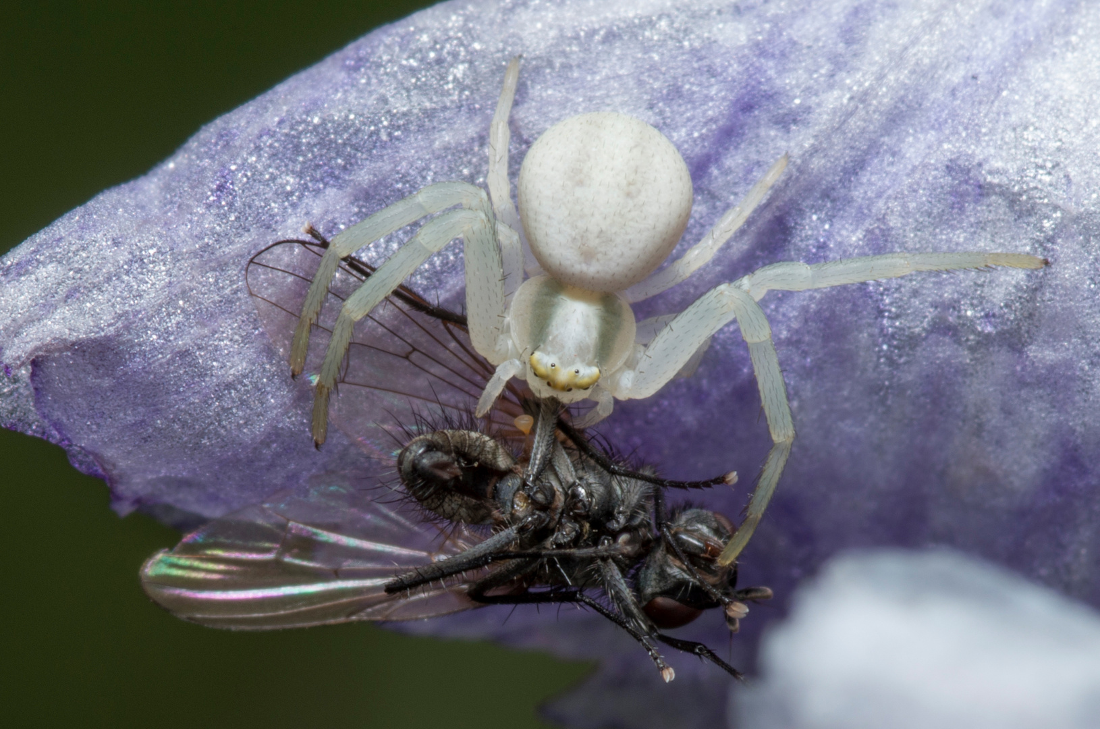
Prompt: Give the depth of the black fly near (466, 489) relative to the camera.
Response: 3.1cm

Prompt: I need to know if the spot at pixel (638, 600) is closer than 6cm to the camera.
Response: Yes

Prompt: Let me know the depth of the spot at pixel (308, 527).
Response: 3.1cm

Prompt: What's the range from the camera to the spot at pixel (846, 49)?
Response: 2.9cm

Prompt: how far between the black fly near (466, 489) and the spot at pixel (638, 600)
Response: 0.4cm

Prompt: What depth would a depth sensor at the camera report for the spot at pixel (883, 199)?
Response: 2.9cm

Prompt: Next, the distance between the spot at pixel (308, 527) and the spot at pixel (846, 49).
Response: 1.4cm

